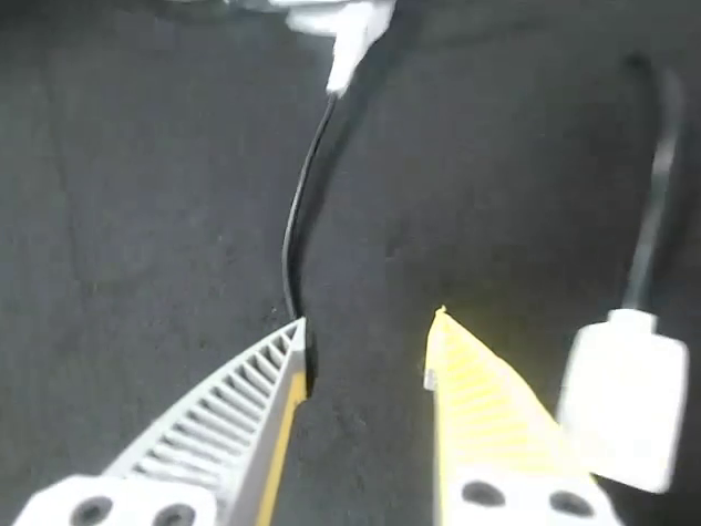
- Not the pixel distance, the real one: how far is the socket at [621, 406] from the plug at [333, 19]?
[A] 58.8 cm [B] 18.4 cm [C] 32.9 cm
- [B] 18.4 cm
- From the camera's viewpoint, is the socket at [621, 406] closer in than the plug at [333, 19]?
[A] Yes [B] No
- [A] Yes
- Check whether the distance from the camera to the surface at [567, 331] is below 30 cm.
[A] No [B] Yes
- [B] Yes
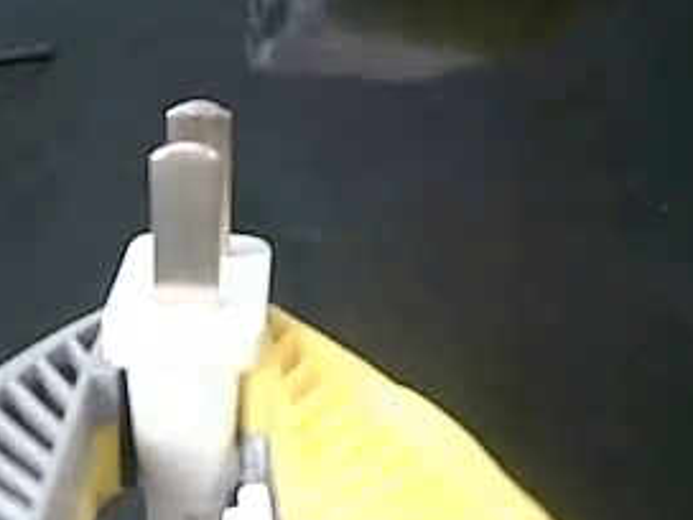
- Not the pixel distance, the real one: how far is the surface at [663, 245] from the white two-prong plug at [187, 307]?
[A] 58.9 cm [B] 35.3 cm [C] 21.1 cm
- [C] 21.1 cm
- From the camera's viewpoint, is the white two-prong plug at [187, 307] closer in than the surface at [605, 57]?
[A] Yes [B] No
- [A] Yes
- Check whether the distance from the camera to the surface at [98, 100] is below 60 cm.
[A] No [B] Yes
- [B] Yes
